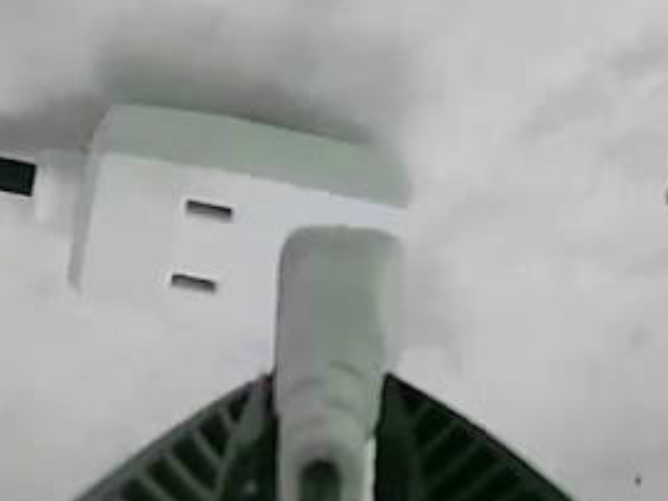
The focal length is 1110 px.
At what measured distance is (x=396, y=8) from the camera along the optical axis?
182mm

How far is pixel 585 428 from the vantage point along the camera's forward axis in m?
0.23

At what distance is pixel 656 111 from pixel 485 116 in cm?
3.4

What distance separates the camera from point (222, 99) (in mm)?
182

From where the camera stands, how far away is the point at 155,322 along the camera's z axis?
196 millimetres

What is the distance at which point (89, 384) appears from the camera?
19.8 centimetres

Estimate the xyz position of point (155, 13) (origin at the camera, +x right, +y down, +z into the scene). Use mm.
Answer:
(-28, -37, 174)

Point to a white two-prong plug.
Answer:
[332,308]

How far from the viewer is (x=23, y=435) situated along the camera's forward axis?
199 millimetres

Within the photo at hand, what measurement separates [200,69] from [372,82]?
0.096ft

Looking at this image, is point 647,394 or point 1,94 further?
point 647,394

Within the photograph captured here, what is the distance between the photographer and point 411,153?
19.4 centimetres

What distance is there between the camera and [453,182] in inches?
7.81

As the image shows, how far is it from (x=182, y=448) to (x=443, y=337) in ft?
0.34

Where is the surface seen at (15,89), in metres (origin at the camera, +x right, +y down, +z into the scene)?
(-0.050, -0.025, 0.174)

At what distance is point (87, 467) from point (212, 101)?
0.237ft

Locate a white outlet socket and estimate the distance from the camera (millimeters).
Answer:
(209, 200), 181 millimeters
